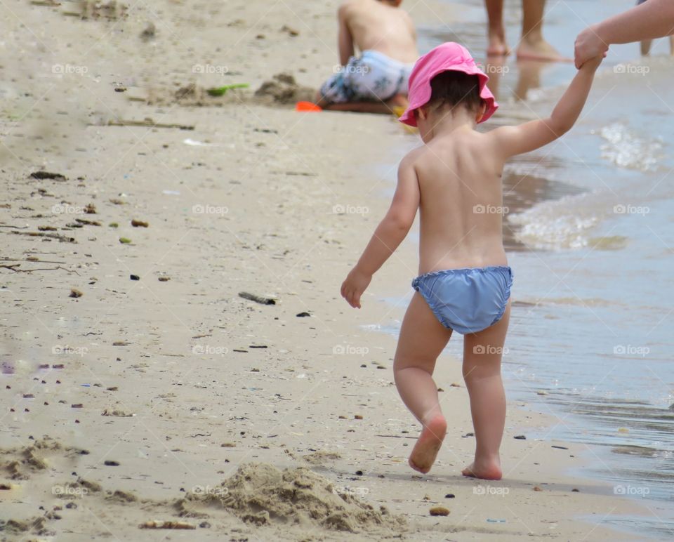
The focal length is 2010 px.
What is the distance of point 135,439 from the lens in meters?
5.53

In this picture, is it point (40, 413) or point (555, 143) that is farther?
point (555, 143)

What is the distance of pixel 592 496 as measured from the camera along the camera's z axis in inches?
217

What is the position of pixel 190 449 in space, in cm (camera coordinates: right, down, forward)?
(-40, 49, 550)

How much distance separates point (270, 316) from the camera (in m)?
7.98

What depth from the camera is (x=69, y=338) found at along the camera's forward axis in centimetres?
684

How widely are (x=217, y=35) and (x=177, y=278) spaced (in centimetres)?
1322

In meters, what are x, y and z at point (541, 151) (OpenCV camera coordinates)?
(1.59, -0.92, 15.54)

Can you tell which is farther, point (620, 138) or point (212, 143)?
point (620, 138)

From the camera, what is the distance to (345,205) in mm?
11687

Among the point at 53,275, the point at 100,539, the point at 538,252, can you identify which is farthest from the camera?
the point at 538,252

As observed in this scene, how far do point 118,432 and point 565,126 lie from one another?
1.60 metres

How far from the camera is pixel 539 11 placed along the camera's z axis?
78.4 ft

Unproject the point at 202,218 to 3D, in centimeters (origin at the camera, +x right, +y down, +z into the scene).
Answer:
(-68, -27, 1020)

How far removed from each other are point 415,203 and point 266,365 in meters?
1.22

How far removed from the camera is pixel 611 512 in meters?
5.29

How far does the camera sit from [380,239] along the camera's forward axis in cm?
582

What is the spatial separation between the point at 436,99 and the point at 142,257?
2901mm

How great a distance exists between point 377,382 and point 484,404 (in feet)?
3.73

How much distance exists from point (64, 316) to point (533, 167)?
7912mm

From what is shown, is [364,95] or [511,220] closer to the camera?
[511,220]

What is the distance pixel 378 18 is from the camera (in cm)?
1720

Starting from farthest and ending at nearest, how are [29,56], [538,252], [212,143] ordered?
[29,56]
[212,143]
[538,252]
